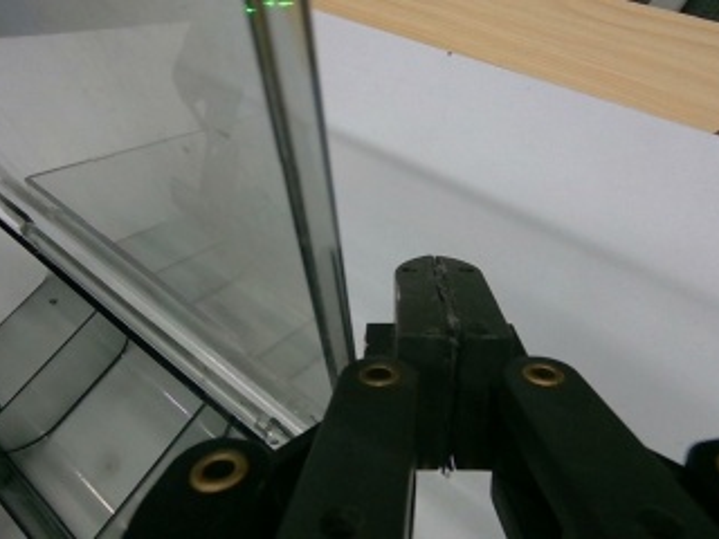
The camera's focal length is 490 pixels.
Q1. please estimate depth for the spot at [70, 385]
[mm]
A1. Approx. 184 millimetres

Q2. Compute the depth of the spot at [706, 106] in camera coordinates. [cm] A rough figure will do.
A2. Approx. 23 centimetres

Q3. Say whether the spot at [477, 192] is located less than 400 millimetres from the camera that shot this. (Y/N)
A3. Y

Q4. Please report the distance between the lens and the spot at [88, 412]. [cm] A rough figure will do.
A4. Approx. 19 centimetres

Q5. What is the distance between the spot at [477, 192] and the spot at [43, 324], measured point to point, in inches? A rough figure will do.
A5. Approx. 7 inches

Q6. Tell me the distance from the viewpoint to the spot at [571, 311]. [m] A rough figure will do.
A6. Approx. 0.17 metres

